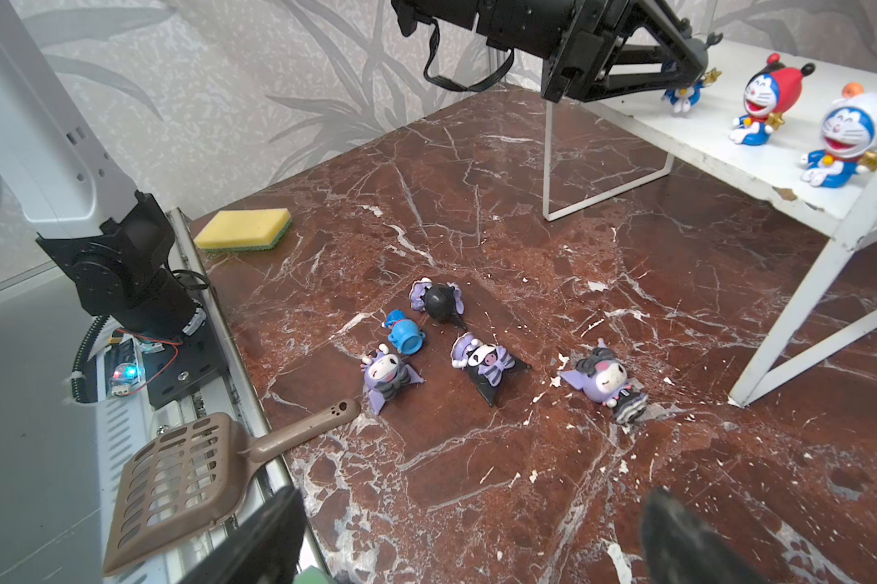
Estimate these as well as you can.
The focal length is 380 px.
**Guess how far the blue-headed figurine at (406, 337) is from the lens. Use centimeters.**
36.2 cm

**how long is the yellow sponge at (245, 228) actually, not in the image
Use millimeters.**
130 mm

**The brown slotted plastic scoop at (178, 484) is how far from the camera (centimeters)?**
29.0 cm

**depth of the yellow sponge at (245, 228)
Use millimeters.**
539 mm

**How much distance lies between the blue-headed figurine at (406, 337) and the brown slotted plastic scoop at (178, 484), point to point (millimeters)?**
204 mm

